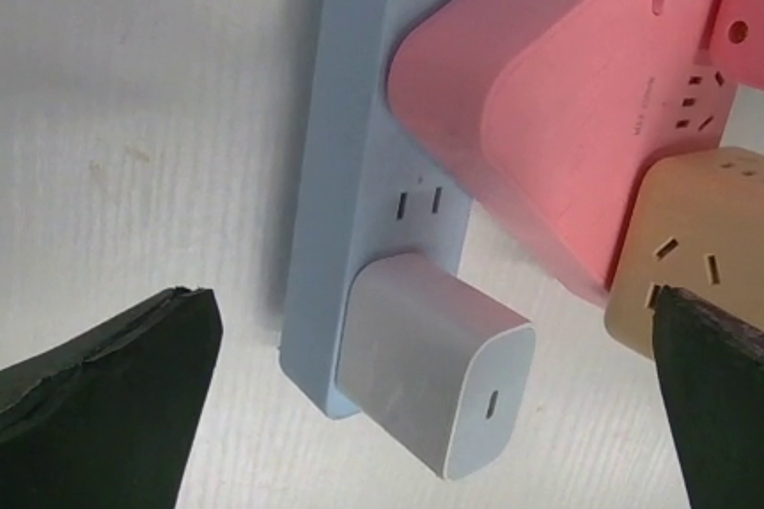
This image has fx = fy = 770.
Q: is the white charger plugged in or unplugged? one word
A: plugged
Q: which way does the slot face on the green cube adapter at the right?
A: The cube adapter at the right is beige or tan, not green, and it has several slots at different angles.
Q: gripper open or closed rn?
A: open, fingers wide apart
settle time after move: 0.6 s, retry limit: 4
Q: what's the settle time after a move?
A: 0.6 s
Q: Operator question: is the pink socket block seen at x=598, y=114 to the gripper's left in this view?
A: No
